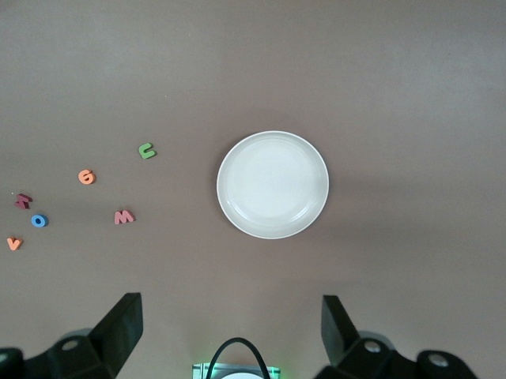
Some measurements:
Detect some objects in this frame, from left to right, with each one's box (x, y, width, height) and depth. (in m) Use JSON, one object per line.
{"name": "blue letter O", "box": [32, 215, 16, 12], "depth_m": 0.571}
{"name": "pink letter M", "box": [115, 210, 20, 14], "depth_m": 0.574}
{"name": "white plate", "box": [217, 131, 112, 108], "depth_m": 0.562}

